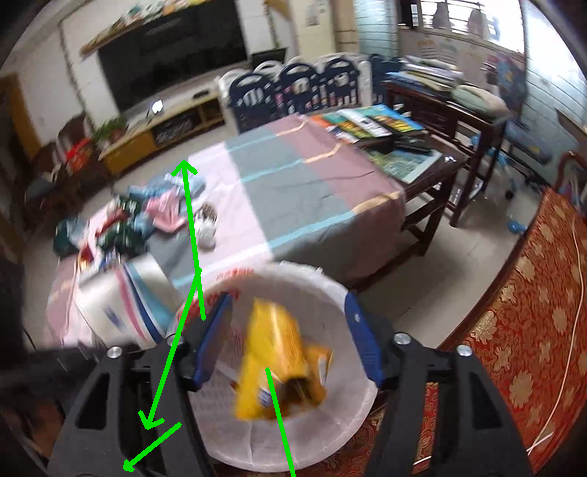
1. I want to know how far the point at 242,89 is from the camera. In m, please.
1.3 metres or so.
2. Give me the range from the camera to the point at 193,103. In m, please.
Maybe 1.9 metres.
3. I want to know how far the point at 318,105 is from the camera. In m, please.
1.6 metres or so.
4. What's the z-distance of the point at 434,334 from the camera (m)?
Approximately 0.6 metres.
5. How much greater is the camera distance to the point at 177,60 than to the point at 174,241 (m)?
That's about 1.3 metres.
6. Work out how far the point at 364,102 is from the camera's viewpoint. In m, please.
Estimated at 1.7 metres.
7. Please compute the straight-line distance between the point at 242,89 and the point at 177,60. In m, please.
Roughly 1.4 metres.
